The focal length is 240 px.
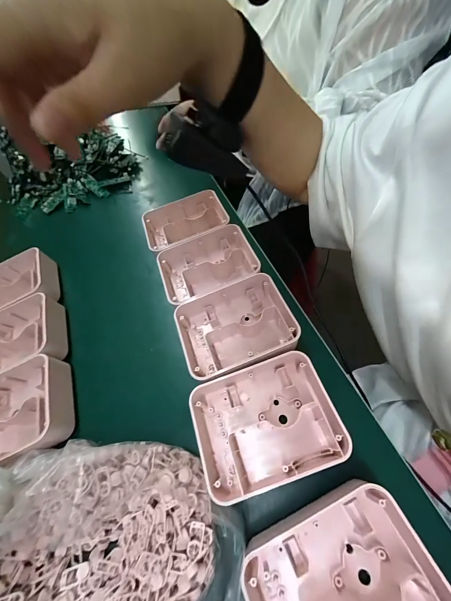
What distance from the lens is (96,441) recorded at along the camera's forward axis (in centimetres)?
26.5

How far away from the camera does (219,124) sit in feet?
0.563

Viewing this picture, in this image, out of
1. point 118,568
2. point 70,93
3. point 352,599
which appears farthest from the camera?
point 118,568

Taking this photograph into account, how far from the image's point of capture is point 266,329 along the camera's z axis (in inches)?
11.62

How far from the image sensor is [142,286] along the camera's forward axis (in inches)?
18.60

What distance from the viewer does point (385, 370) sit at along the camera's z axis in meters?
0.363

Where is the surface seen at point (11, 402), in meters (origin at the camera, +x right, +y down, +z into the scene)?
(-0.262, 0.125, 0.291)

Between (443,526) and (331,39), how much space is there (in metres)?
0.591

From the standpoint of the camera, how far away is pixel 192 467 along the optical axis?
228mm

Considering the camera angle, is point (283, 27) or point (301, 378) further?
point (283, 27)

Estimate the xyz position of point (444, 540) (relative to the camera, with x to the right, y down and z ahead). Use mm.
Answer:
(175, 191, 189)

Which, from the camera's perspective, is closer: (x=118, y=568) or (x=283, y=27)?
(x=118, y=568)

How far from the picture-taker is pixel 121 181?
1.639 feet

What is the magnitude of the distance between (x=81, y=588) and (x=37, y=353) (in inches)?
8.77

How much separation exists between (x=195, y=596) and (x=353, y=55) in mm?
629

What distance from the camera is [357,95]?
35.0cm

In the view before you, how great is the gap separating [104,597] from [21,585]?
0.261 feet

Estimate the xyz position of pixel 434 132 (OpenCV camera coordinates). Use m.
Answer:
(0.149, -0.120, 0.169)

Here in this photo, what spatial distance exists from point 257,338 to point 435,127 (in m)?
0.236

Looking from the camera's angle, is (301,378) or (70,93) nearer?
(70,93)

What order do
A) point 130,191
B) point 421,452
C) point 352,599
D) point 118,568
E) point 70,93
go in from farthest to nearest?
point 130,191
point 421,452
point 118,568
point 352,599
point 70,93

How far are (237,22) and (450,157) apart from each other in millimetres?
168

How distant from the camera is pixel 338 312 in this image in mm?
574
